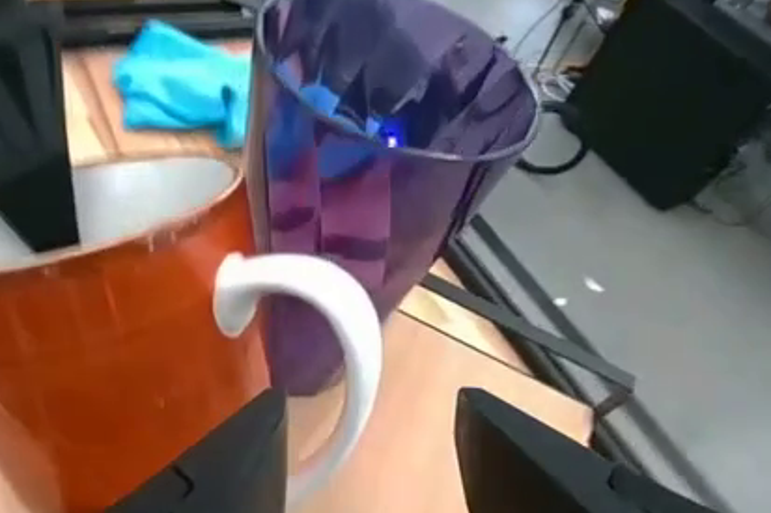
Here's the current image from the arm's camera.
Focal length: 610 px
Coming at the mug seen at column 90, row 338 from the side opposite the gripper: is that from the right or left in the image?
Left

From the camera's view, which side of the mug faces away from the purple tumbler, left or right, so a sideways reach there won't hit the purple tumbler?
Left

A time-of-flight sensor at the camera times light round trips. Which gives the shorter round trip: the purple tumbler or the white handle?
The white handle

